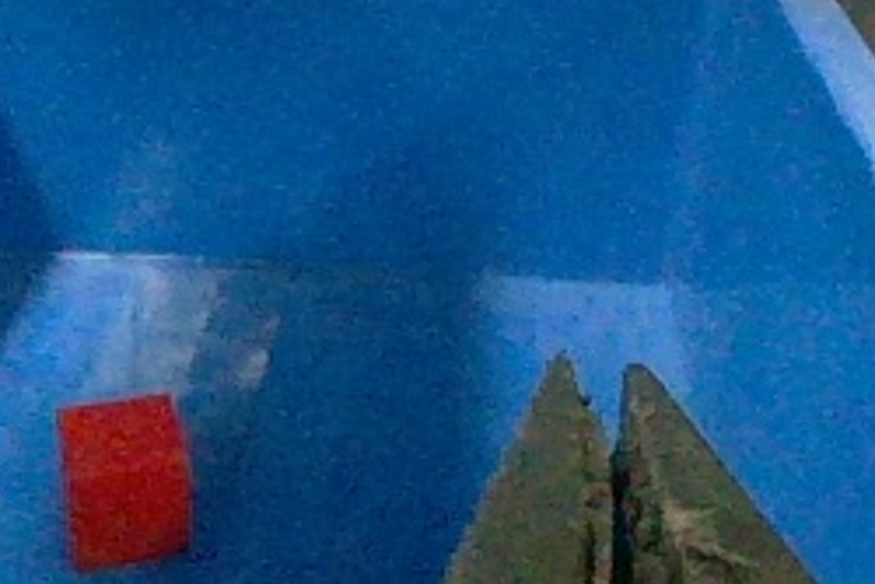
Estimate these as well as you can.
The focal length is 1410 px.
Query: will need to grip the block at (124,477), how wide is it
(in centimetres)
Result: 3.7 centimetres
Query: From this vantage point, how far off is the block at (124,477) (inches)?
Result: 16.2 inches
